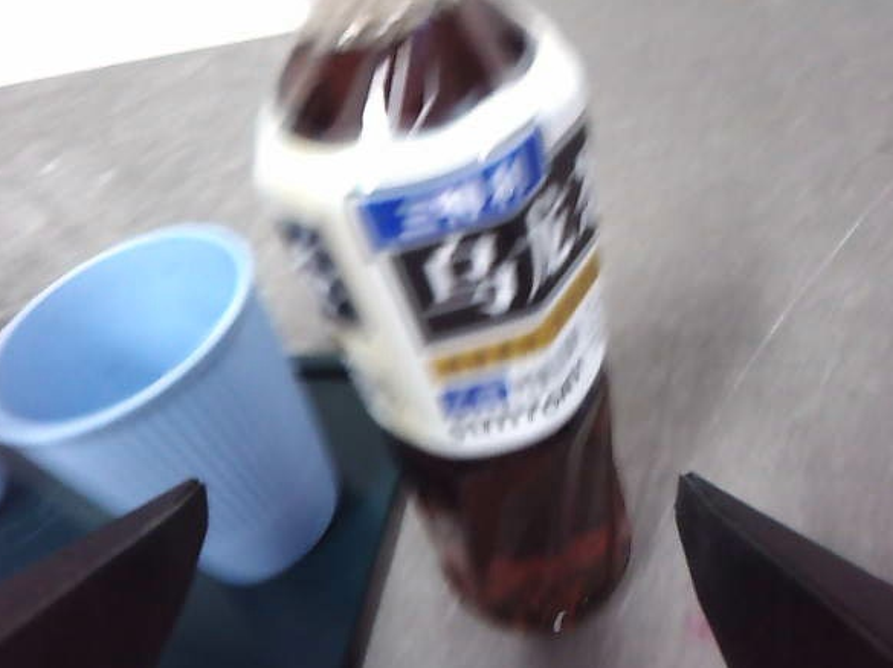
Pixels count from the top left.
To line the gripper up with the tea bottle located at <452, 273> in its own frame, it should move 0.1 centimetres to the right and 3.8 centimetres up.
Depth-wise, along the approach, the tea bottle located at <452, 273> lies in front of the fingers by 1.3 centimetres.
